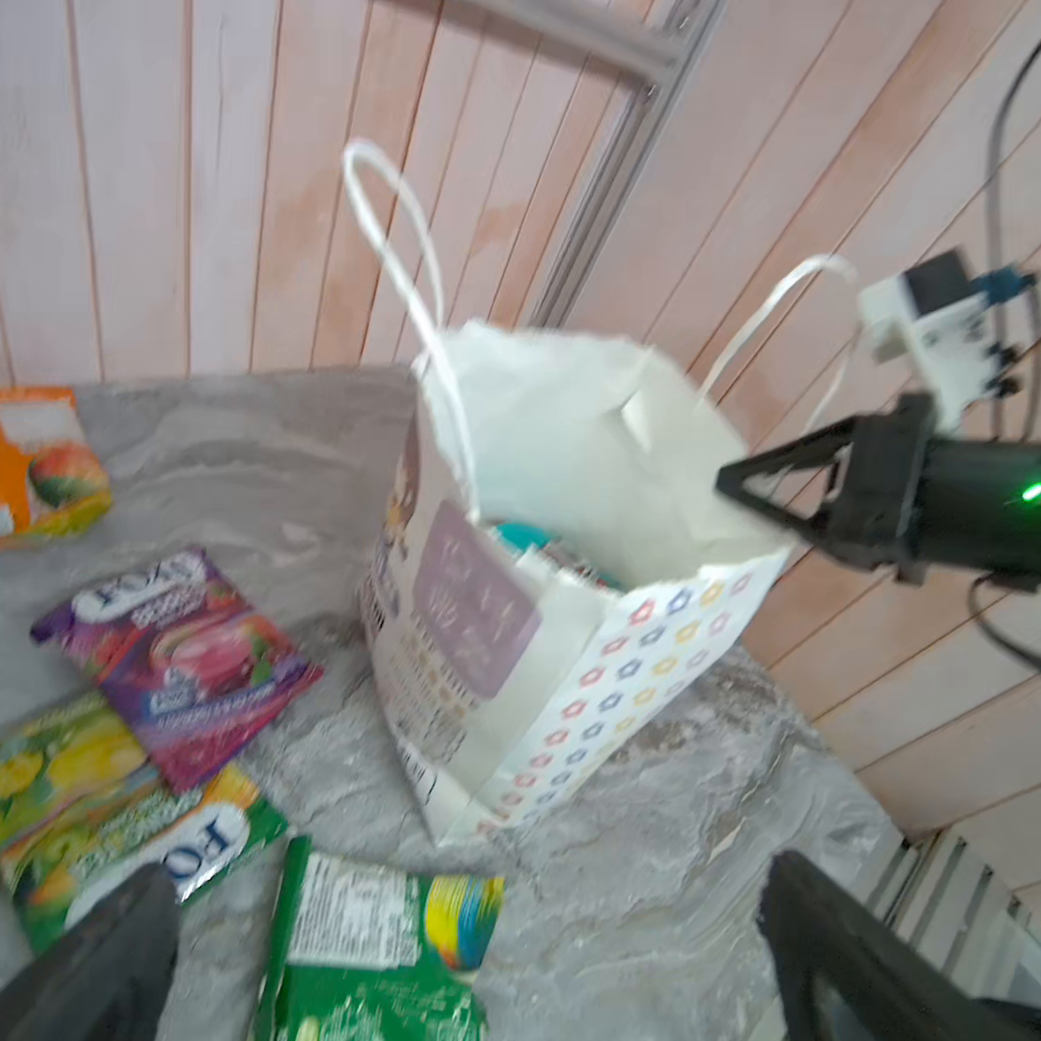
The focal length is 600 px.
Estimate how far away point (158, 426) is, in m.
0.548
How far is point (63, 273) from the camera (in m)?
0.483
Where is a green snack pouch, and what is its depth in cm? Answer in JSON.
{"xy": [376, 950], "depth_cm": 33.3}
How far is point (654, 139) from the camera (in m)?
0.679
